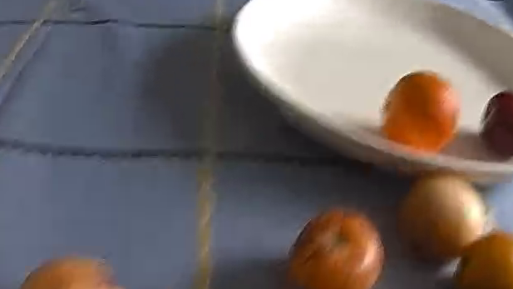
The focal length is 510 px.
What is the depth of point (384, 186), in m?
0.291
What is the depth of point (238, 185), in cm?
27.3
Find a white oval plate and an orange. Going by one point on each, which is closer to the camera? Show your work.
White oval plate: at (325, 47), depth ≈ 39.5 cm
Orange: at (421, 112), depth ≈ 28.2 cm
Depths: 28.2 < 39.5
Closer to the camera: orange
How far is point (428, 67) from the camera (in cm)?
40.7
